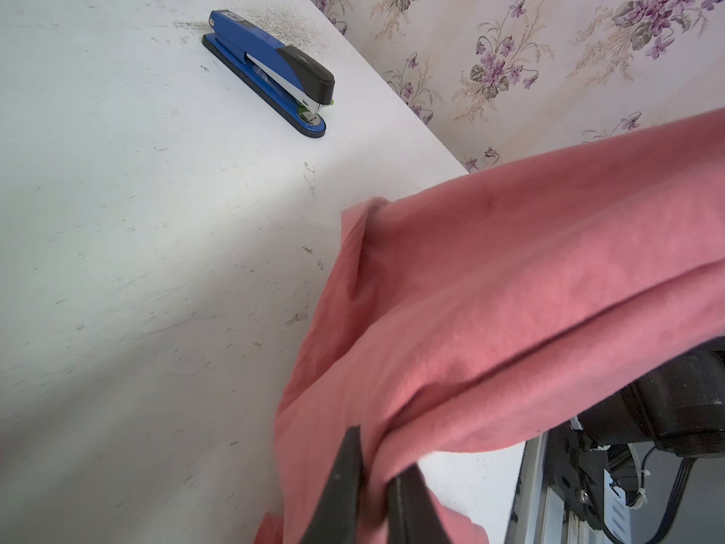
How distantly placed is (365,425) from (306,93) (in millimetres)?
336

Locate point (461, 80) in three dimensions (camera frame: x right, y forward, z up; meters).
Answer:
(0.179, 0.532, 0.319)

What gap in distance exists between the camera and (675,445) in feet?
0.82

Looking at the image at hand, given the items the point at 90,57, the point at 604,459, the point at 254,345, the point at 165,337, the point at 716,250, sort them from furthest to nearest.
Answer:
the point at 604,459 > the point at 90,57 > the point at 254,345 > the point at 165,337 > the point at 716,250

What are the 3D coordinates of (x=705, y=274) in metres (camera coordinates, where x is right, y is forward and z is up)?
(0.079, 0.066, 0.000)

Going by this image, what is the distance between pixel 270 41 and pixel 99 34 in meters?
0.15

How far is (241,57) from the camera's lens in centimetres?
34.1

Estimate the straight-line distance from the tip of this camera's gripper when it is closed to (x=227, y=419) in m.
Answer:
0.14

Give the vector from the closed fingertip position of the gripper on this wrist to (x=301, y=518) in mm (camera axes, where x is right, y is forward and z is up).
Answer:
(-30, 38, -49)

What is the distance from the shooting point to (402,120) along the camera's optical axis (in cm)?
48.3

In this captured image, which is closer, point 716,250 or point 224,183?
point 716,250

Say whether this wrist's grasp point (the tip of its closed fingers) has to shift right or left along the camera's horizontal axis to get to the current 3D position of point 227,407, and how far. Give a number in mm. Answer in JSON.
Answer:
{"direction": "left", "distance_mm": 88}

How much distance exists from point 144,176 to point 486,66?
0.53 meters

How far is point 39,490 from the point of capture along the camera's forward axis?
149 millimetres

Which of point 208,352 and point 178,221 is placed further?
point 178,221

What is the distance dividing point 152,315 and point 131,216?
0.07 meters

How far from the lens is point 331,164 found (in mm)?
351

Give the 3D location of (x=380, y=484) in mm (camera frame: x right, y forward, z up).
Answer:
(4, 73, -47)

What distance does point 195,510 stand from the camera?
16.8cm

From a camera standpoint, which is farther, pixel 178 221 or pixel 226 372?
pixel 178 221

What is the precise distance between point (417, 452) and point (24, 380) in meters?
0.20

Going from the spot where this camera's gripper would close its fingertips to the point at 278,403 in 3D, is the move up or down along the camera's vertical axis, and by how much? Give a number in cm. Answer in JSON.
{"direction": "down", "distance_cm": 3.3}

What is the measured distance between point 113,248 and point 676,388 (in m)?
0.45

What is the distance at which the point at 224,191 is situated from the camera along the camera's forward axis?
0.883 feet

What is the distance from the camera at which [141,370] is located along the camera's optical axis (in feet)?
0.61

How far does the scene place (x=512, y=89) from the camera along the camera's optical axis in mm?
498

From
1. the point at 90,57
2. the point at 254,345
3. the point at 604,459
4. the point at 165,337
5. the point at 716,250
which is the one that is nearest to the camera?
the point at 716,250
